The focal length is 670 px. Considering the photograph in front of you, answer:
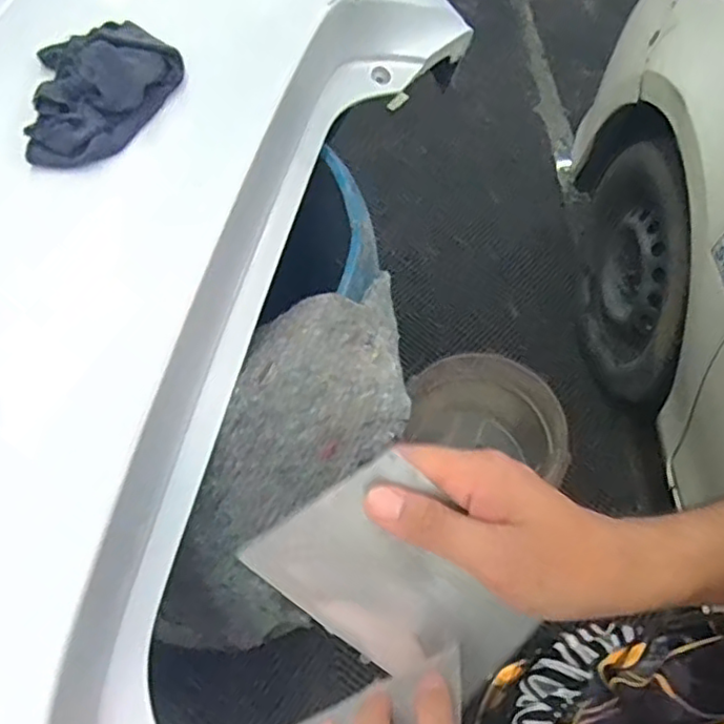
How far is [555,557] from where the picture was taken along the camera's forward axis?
0.29 meters

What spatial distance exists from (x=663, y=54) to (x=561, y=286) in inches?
23.31

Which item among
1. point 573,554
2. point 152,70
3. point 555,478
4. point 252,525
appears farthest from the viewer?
point 555,478

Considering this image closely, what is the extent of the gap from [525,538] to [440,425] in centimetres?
139.5

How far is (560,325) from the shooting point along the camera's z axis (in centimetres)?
172.3

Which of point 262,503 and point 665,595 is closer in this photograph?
point 665,595

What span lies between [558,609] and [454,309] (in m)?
1.56

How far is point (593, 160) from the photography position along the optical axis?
5.115ft

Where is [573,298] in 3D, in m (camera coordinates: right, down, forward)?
(0.537, -0.158, 1.695)

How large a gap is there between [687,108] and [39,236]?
104.9 cm

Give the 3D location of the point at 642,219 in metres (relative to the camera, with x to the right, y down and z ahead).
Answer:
(0.589, -0.298, 1.404)

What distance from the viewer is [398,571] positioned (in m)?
0.33

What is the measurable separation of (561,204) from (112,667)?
179.1 centimetres

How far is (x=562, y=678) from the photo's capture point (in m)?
0.49

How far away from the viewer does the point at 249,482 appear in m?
0.62

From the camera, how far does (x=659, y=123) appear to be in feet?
4.12

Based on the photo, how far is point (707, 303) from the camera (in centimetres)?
108.7

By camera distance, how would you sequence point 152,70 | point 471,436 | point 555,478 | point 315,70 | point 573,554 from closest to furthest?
point 573,554, point 152,70, point 315,70, point 555,478, point 471,436

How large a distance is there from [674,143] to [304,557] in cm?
116.5

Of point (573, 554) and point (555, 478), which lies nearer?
point (573, 554)

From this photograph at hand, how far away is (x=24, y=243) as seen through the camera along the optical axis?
570 mm

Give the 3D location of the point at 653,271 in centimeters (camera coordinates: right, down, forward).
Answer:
(60.4, -18.6, 138.3)
